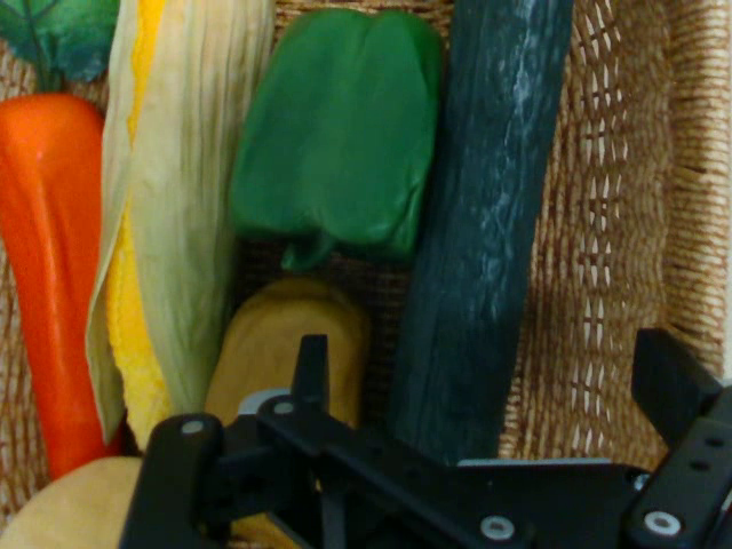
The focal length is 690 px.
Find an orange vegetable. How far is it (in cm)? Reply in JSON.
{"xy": [49, 130], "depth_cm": 24.2}
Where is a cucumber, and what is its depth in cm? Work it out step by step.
Pixel: (461, 320)
Opposite edges: (425, 217), (533, 236)
Size in the image = sqrt((533 - 425)^2 + (236 - 217)^2) = 110 px
True size: about 3.3 cm
Depth = focal length * true size / size in the image = 690 * 3.3 / 110 = 20.7 cm
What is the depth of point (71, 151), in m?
0.245
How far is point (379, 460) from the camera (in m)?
0.114
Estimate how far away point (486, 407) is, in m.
0.215
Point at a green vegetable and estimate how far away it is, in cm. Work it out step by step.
Pixel: (334, 159)
Opposite edges: (245, 125), (432, 154)
Size in the image = sqrt((432 - 245)^2 + (154 - 125)^2) = 189 px
True size: about 6.0 cm
Depth = focal length * true size / size in the image = 690 * 6.0 / 189 = 21.9 cm
